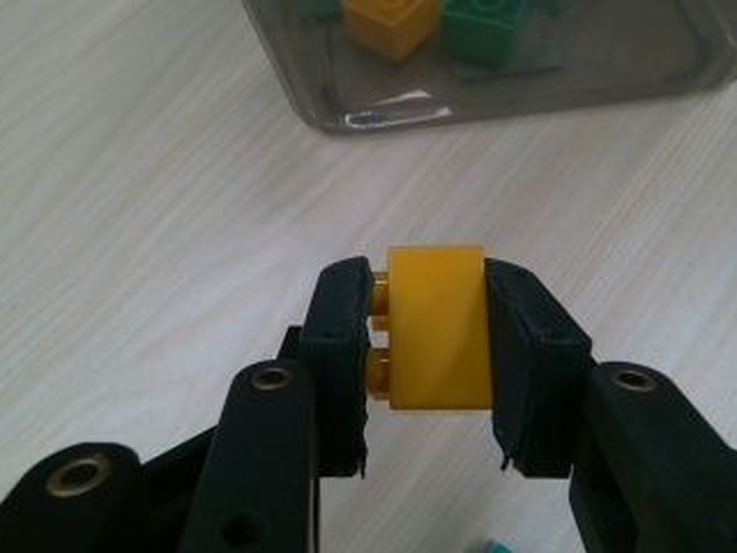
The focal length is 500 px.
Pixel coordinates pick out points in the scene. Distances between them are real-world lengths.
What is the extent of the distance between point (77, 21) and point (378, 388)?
0.289 meters

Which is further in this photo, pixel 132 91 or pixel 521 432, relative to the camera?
pixel 132 91

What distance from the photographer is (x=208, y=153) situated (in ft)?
0.745

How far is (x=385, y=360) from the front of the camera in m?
0.103

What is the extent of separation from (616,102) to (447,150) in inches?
2.88

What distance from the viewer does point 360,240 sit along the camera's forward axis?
20.0 cm

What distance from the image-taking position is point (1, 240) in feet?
0.723

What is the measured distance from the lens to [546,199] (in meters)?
0.198

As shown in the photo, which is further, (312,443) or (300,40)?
(300,40)

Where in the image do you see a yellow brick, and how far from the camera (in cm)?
[436, 330], 10.1 cm

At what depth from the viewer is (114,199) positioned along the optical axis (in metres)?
0.223

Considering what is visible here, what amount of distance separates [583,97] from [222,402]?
18.9 cm

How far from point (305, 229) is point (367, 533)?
11.4 cm

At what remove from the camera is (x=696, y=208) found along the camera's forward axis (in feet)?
0.619

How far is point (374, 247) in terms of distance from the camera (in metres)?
0.198

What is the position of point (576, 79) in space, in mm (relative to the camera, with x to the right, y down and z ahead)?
(90, -85, 212)

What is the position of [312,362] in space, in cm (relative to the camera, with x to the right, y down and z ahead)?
(-0.9, 1.3, 7.8)

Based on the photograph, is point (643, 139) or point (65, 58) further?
point (65, 58)
